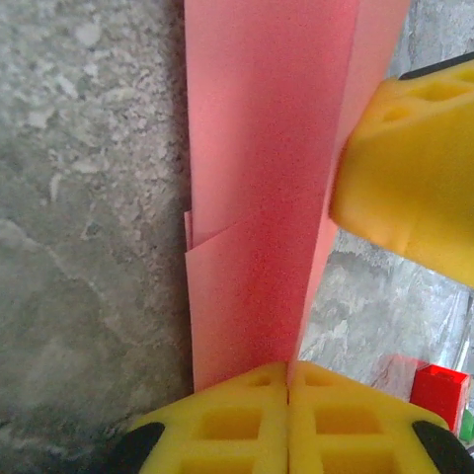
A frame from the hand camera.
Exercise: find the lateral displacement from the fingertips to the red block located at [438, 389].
right: 11.1 centimetres
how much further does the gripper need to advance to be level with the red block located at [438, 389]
13.5 centimetres
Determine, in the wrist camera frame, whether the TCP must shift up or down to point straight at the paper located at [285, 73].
up
